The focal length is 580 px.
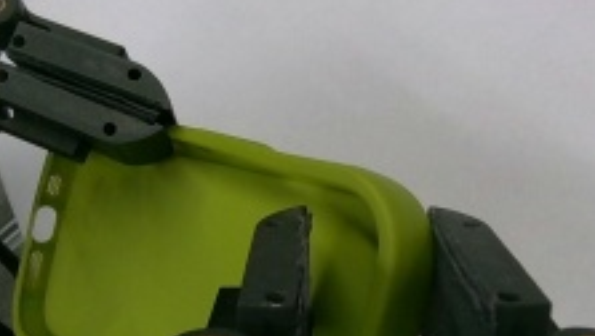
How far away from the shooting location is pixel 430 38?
0.925 ft

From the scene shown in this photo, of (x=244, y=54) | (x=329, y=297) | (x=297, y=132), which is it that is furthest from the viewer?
(x=244, y=54)

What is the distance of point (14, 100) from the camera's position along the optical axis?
0.135 m

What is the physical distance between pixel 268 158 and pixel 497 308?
0.067m

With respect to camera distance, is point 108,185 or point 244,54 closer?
point 108,185

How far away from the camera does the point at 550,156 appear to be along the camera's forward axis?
0.722 feet

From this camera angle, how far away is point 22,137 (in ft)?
0.468

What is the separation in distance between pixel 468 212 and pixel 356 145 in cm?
6.3

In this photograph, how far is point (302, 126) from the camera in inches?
11.20

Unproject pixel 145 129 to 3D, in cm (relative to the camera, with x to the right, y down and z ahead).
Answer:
(-3.5, -0.9, 13.6)

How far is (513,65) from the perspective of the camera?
0.253m

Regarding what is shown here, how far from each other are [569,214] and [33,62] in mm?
176

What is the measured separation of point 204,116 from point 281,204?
0.654ft

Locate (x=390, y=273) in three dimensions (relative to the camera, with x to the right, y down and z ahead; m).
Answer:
(0.013, 0.015, 0.080)

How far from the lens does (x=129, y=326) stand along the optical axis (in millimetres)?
159

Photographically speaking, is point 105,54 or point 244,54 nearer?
point 105,54

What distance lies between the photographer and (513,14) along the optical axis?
269mm
